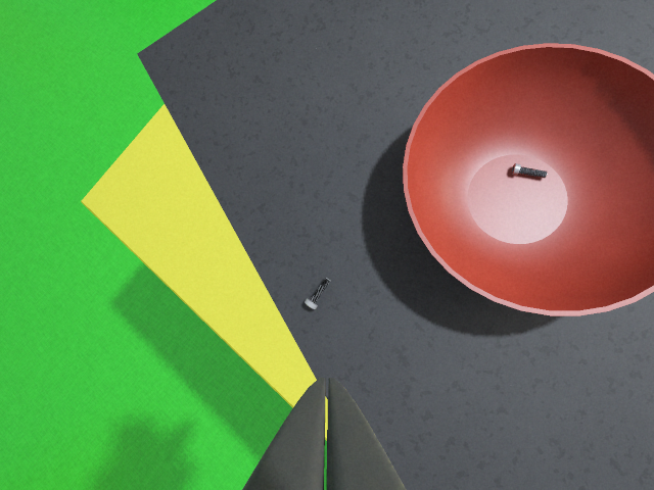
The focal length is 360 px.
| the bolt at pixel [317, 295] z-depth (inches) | 12 |
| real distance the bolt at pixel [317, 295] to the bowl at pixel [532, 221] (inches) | 7 |
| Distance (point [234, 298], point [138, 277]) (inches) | 33 |
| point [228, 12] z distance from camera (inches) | 15 |
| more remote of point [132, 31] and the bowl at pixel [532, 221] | point [132, 31] |
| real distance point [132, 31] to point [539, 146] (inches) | 53 |
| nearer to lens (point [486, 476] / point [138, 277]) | point [486, 476] |
